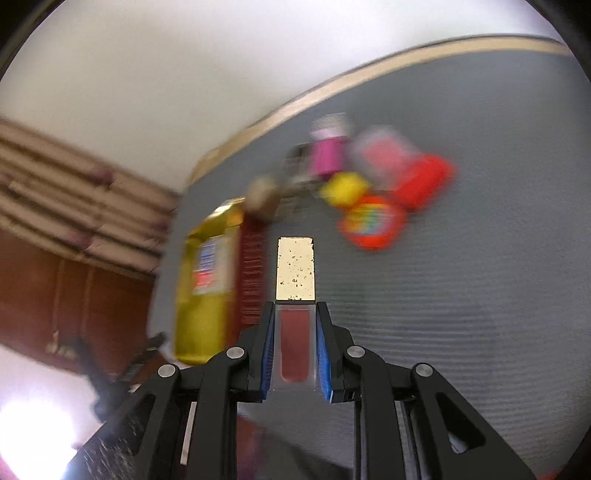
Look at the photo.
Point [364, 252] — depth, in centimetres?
20.2
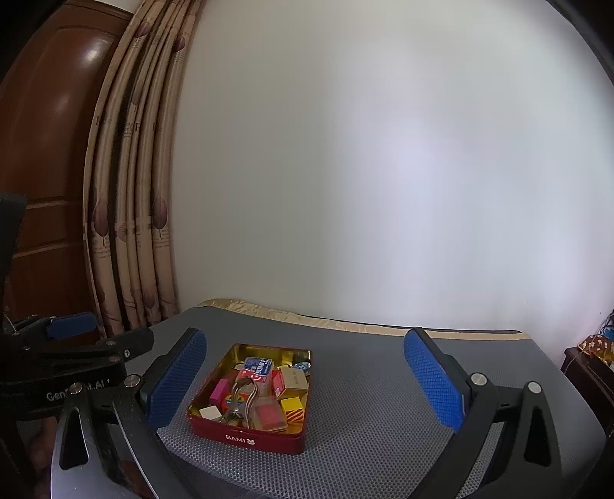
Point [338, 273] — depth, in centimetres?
73.5
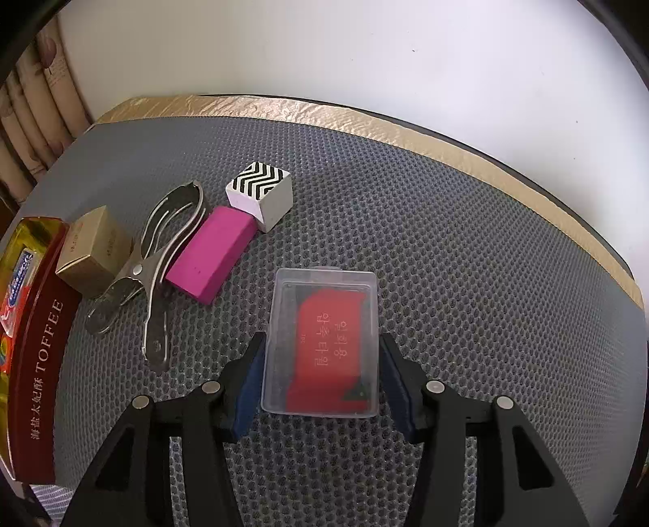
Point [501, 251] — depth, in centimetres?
16.0
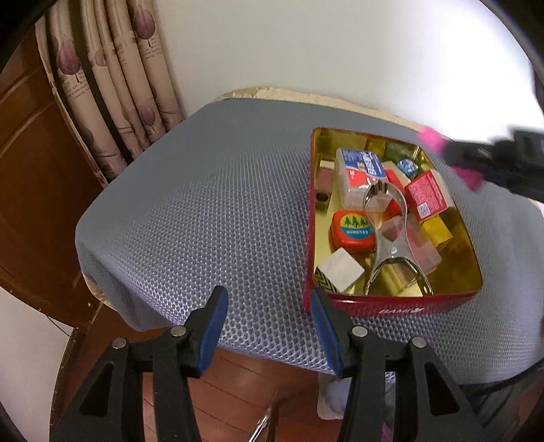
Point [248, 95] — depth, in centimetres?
49.1
